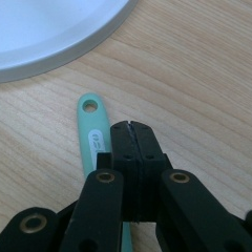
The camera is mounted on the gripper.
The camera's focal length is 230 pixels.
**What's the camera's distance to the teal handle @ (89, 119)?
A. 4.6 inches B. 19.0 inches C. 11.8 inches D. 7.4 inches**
A

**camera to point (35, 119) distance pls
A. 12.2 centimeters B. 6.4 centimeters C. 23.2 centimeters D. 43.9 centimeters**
A

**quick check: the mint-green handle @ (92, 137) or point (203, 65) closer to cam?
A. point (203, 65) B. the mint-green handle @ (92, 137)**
B

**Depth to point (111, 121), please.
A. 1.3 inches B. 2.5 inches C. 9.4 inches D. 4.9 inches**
D

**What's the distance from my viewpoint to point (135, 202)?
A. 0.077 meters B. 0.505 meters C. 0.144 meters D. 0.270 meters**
A

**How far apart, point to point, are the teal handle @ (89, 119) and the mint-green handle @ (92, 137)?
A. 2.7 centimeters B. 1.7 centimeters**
B

